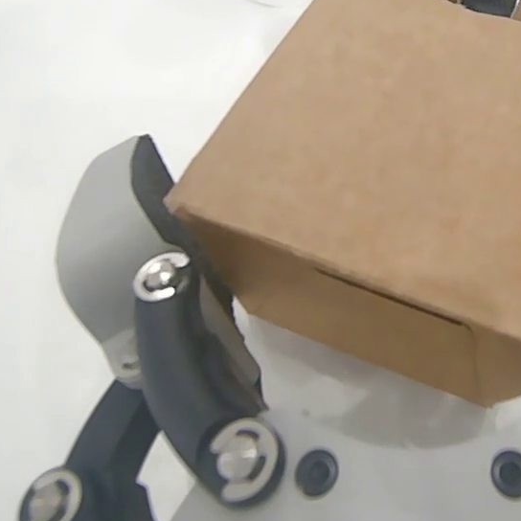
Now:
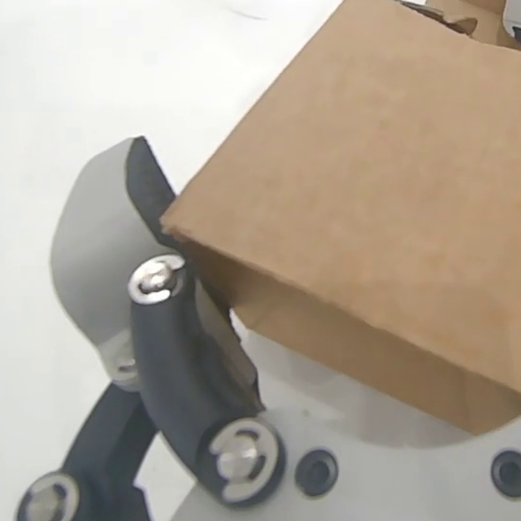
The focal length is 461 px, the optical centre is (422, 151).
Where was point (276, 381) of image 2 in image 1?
[284, 375]
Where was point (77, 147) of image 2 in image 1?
[81, 130]
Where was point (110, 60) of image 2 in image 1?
[117, 42]
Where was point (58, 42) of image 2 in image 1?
[64, 22]
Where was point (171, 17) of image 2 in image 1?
[181, 1]
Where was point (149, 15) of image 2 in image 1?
out of view
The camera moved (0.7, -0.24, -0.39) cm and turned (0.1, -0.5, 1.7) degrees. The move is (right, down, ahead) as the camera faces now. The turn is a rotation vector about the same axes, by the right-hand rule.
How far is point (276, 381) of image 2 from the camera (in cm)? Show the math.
Same point in image 1: (284, 375)
Lens distortion: small
With the camera's turn undone = (284, 375) rotated by (-0.1, 0.5, -1.7) degrees = (295, 379)
Parallax in x = 295 - 276 = 19 px
Pixels from centre = 295 - 422 = -127 px
Depth = (focal length * move right - pixels from centre * move ahead) / parallax = (461 * 0.7 - (-127) * (-0.39)) / 19 = (322.7 - 49.53) / 19 = 273.17 / 19 = 14.4 cm
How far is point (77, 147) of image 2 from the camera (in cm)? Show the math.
Same point in image 1: (81, 130)
Lens distortion: too large to triangulate
Depth by eye ~ 17.5 cm
